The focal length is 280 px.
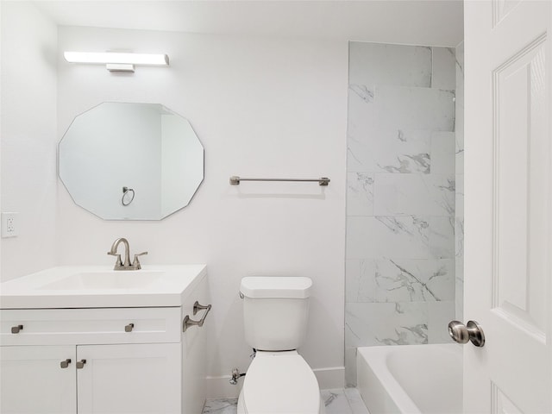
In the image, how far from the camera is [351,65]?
71.7 inches

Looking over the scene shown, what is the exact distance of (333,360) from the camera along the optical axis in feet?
5.95

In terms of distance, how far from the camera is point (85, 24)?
168 cm

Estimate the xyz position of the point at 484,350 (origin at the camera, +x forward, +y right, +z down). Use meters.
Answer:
(0.66, 0.49, 0.34)

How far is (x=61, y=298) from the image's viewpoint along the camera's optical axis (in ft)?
3.76

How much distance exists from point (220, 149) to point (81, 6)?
1052mm

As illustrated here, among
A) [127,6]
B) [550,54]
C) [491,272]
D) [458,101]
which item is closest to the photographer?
[550,54]

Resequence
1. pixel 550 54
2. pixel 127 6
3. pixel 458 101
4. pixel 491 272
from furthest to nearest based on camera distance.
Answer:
1. pixel 458 101
2. pixel 127 6
3. pixel 491 272
4. pixel 550 54

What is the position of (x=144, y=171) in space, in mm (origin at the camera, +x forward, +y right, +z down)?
(1723, -814, -221)

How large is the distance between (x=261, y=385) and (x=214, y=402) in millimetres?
723

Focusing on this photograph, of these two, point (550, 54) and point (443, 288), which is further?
point (443, 288)

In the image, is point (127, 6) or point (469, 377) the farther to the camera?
point (127, 6)

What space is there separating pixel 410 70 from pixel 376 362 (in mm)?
1873

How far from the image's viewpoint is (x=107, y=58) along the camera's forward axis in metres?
1.63

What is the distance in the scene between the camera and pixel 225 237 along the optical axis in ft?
5.79

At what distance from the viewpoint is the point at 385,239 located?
1.84 metres

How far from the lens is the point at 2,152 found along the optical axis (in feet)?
4.38

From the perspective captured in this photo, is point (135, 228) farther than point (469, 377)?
Yes

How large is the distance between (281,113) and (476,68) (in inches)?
47.7

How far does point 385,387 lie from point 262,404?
0.71 meters

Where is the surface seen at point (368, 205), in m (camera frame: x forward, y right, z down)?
(1.84, 0.61, -0.01)

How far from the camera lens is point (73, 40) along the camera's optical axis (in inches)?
66.8

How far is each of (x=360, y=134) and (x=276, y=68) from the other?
692 millimetres
